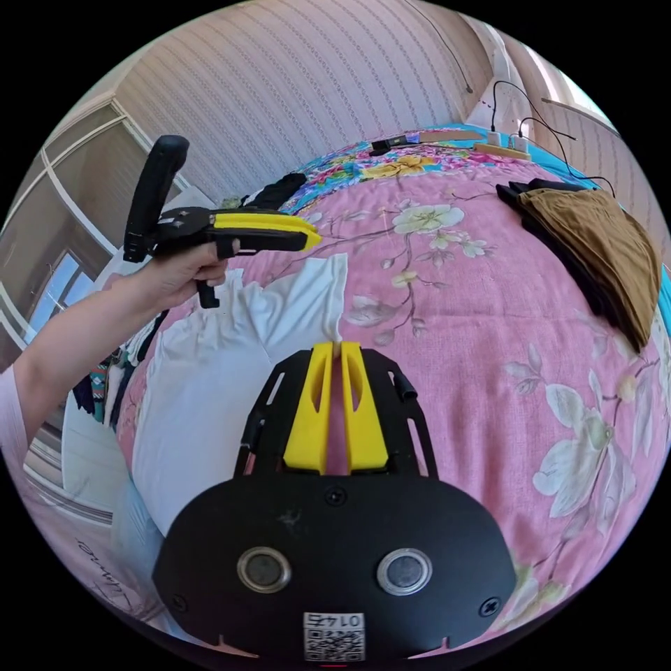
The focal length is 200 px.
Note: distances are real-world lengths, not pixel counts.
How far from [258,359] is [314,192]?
1.924 ft

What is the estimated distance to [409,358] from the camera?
0.469 feet

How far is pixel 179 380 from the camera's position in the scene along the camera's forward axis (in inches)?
11.97

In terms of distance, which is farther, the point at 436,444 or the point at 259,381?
the point at 259,381

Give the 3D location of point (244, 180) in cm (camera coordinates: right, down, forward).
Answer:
(-75.5, -131.5, 116.4)

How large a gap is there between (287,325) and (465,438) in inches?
7.79

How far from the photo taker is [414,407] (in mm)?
76

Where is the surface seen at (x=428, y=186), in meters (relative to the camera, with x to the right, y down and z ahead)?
(0.161, -0.276, 0.261)

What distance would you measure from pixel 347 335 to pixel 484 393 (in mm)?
123

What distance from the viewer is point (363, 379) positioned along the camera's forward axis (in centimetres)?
8.9

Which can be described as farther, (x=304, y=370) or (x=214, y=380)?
(x=214, y=380)

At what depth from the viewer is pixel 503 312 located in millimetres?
125

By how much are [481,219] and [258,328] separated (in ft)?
1.04

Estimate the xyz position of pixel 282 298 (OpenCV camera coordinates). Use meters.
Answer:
(-0.069, -0.057, 0.239)

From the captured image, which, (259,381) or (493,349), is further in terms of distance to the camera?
(259,381)

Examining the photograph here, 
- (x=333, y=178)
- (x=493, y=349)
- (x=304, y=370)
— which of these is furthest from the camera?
(x=333, y=178)

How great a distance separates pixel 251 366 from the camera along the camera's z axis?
21.2 centimetres

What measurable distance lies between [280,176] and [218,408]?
167.7 cm

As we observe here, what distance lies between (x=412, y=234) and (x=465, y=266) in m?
0.08

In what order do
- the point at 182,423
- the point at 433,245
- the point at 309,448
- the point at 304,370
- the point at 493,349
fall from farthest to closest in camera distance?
1. the point at 182,423
2. the point at 433,245
3. the point at 493,349
4. the point at 304,370
5. the point at 309,448

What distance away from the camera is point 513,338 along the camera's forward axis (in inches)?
4.42

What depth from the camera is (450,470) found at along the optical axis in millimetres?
93

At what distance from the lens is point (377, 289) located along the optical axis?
7.54 inches
